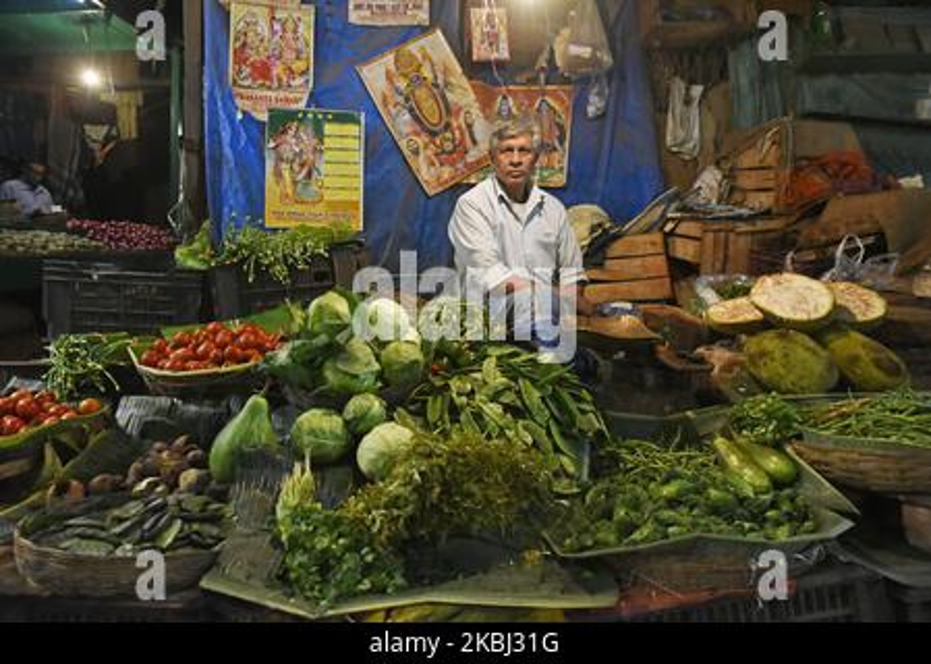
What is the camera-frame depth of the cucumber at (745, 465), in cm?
287.9
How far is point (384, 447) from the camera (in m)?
2.79
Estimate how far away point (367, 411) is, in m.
2.92
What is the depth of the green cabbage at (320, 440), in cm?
286.5
